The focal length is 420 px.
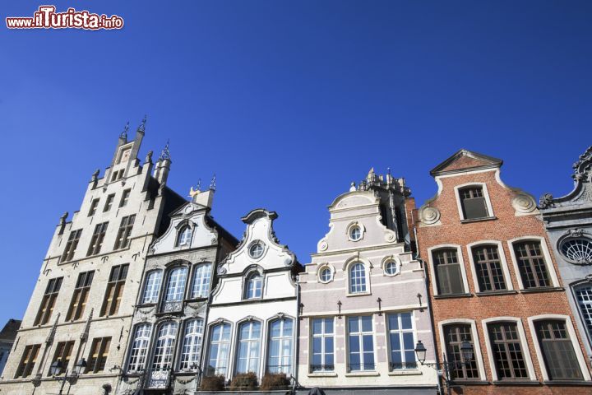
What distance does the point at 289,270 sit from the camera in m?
19.8

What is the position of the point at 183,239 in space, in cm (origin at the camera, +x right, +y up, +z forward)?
(-637, -236, 2381)

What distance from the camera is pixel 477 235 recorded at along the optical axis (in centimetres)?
1738

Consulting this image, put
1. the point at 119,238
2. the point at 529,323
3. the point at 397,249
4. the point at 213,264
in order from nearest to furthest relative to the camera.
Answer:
the point at 529,323 < the point at 397,249 < the point at 213,264 < the point at 119,238

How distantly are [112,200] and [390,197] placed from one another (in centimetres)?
2075

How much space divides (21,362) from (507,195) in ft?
90.8

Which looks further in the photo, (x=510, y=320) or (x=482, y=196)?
(x=482, y=196)

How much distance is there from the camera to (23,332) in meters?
25.7

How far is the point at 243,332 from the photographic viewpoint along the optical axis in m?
19.3

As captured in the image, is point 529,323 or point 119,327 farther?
point 119,327

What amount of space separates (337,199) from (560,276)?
31.7 ft

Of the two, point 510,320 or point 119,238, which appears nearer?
point 510,320

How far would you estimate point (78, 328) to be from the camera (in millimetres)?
23812

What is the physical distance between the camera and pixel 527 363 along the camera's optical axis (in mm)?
14438

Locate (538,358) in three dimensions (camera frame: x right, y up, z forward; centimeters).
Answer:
(831, -552, 1439)

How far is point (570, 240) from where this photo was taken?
1612 centimetres

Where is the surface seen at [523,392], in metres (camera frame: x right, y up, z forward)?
(7.59, -6.49, 13.99)

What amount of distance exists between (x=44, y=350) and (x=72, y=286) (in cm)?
386

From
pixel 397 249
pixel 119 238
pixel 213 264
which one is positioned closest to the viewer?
pixel 397 249

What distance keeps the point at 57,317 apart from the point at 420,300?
21184 mm

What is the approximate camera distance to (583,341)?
14094 millimetres

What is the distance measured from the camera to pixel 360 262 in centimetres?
1853

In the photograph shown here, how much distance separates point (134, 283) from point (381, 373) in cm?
1457
